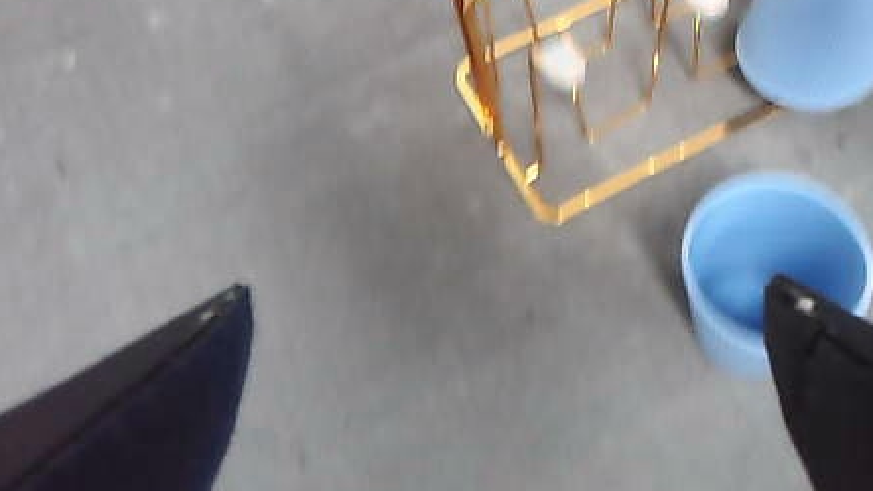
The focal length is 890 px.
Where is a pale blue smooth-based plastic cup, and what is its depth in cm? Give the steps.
Pixel: (763, 225)
Opposite edges: (691, 311), (852, 213)
Apparent size = √((852 − 691)² + (311 − 213)²) = 188 px
True size ≈ 8.9 cm
Distance = focal length × true size / apparent size = 890 × 8.9 / 188 = 42.1 cm
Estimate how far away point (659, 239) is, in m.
0.53
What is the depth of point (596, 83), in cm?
58.7
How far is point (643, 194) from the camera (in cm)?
54.6
